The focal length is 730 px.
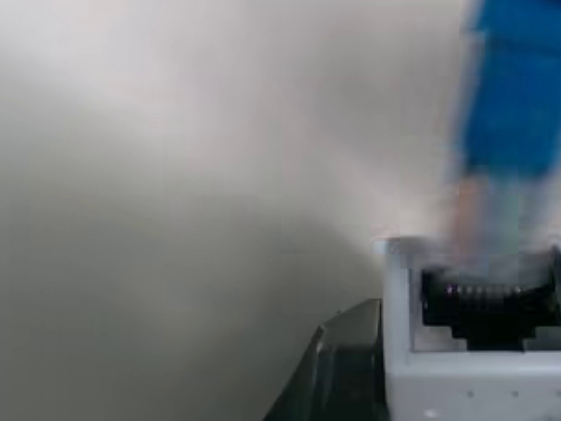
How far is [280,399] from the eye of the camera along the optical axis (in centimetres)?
7.3

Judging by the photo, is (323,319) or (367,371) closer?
(367,371)

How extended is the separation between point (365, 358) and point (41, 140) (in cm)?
6.8

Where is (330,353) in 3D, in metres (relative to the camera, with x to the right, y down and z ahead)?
(0.005, 0.015, 0.076)

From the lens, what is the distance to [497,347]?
0.070m

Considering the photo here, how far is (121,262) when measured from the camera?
0.354 ft

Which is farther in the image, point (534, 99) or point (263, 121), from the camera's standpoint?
point (263, 121)

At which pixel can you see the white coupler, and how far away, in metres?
[484,394], 0.067 metres

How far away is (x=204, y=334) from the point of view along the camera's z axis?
0.100m

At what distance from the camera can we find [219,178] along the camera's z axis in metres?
0.117

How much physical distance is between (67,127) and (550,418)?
0.281 ft

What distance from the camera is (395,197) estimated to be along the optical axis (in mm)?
116

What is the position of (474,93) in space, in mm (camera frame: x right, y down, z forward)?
(17, -10, 64)

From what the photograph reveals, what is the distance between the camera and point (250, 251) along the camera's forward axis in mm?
110

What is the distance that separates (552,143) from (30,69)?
91mm

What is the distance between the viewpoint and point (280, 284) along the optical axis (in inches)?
4.19
